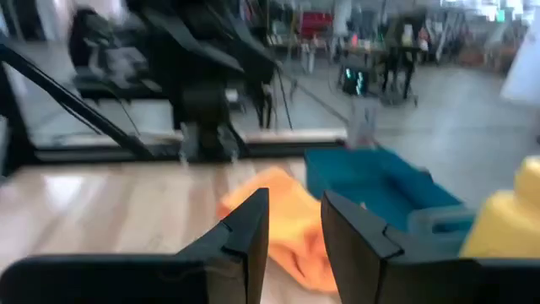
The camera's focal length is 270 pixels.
The tray at (370, 186) or the orange cloth at (290, 224): which one is farther away from the camera? The tray.
How far is it from pixel (251, 43) over to pixel (385, 170) in cm? 42.4 cm.
Work out how much farther pixel (310, 120) lies from the camera than pixel (251, 43) does. Report lengths in cm. 342.6 cm.
Which of these two is further from the camera: pixel (385, 170), pixel (303, 124)? Pixel (303, 124).
Pixel (117, 193) is how far from the camera in cm? 47.9 cm.
Is pixel (393, 126) at a shallower depth than pixel (40, 268)? No.
If I drew a straight line from the tray at (370, 186) to the orange cloth at (290, 224), how long would it be in cm? 27.5 cm.
